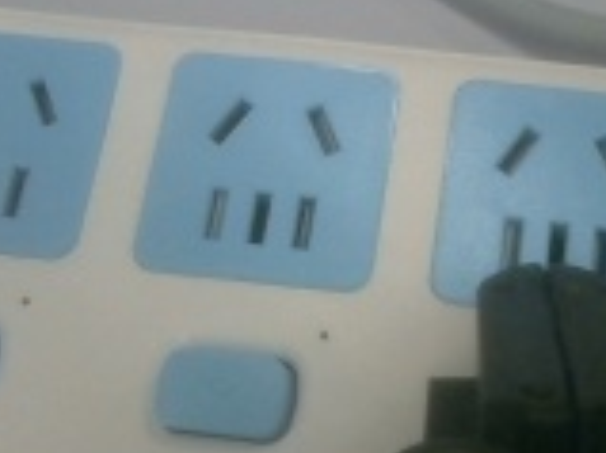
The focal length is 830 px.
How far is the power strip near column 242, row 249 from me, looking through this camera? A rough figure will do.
5 in.
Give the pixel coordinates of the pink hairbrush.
Not in frame.
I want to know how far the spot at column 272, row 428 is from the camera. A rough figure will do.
4 in.
